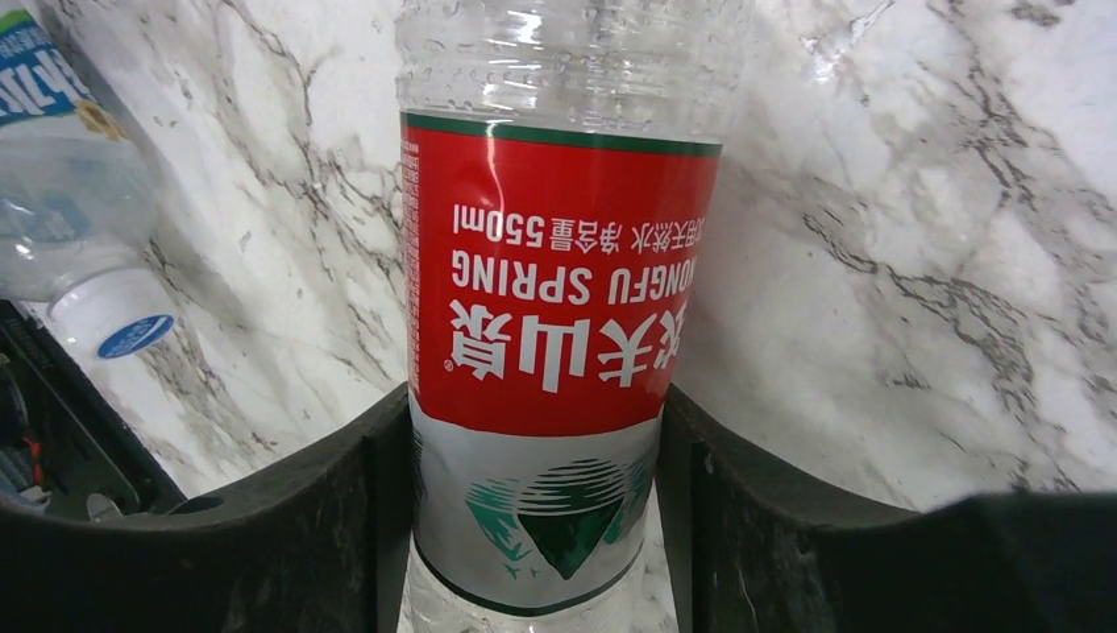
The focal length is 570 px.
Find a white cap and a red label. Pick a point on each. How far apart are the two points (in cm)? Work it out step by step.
White cap: pixel (109, 315), depth ≈ 18.5 cm
Red label: pixel (556, 220), depth ≈ 9.0 cm
Offset across the image ≈ 14.8 cm
Depth offset = 18.5 − 9.0 = 9.5 cm
Distance = √(offset across the image² + depth offset²) = √(14.8² + 9.5²) = 17.6 cm
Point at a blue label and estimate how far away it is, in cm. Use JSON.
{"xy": [149, 329], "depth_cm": 19.8}
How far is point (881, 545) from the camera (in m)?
0.045
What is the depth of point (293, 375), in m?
0.223
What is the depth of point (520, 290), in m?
0.094
